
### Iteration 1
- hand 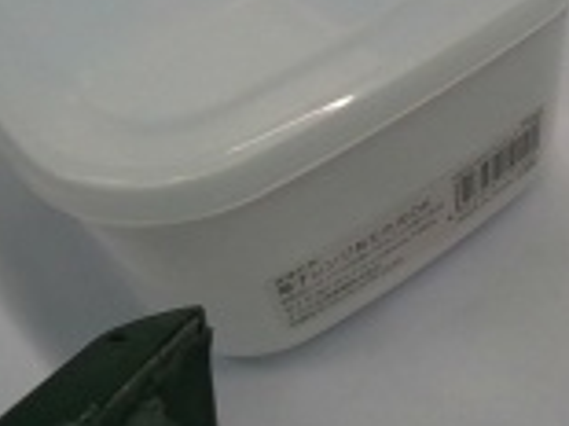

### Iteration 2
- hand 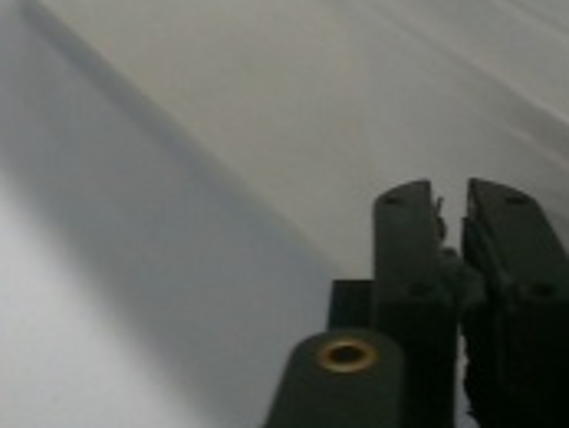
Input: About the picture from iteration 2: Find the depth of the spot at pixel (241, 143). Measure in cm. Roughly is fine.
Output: ~18 cm
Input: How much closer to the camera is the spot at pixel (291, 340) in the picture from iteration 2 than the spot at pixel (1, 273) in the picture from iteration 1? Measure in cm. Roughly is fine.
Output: 5 cm
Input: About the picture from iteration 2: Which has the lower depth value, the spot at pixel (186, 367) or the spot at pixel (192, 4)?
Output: The spot at pixel (186, 367)
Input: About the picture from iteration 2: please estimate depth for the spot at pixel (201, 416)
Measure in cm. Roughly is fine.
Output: ~16 cm
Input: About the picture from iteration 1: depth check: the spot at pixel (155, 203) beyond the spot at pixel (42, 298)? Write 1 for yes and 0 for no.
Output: 0
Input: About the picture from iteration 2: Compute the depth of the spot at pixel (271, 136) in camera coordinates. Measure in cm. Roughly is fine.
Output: ~18 cm
